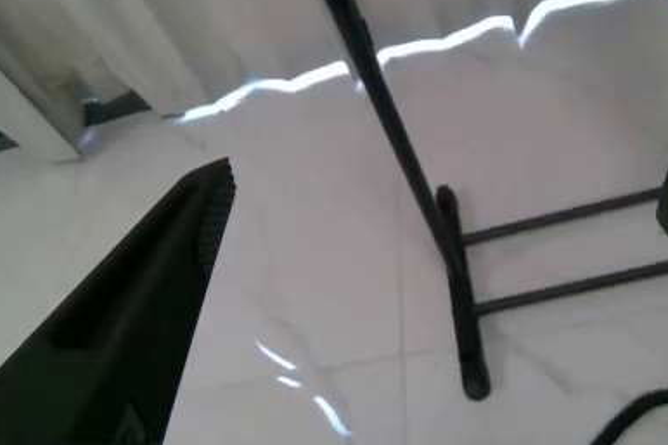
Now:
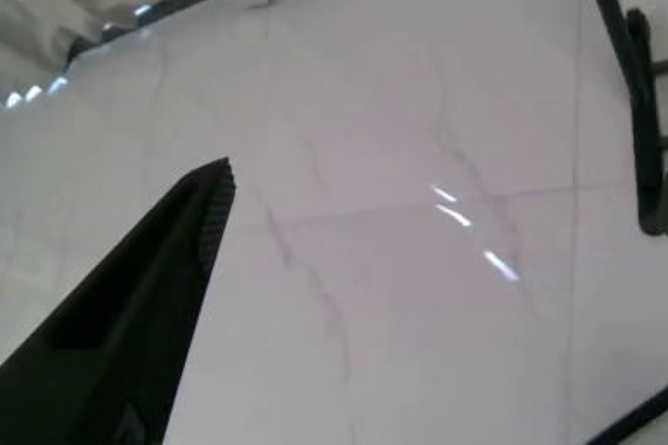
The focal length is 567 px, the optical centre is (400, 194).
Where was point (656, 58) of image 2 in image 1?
[465, 230]
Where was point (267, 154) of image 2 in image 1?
hidden
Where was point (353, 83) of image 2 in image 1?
hidden
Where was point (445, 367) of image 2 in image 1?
out of view
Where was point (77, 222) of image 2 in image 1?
out of view
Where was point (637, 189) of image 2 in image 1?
[458, 356]
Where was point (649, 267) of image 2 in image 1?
[475, 434]
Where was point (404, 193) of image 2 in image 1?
[228, 369]
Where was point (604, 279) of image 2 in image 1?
out of view
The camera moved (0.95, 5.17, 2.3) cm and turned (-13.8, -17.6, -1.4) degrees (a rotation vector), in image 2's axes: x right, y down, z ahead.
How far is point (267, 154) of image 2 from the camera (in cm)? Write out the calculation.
In image 1: hidden, so can't triangulate
Depth by eye ≈ 126.3 cm
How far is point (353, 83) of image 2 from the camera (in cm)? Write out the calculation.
In image 1: hidden, so can't triangulate
Depth by eye ≈ 123.4 cm
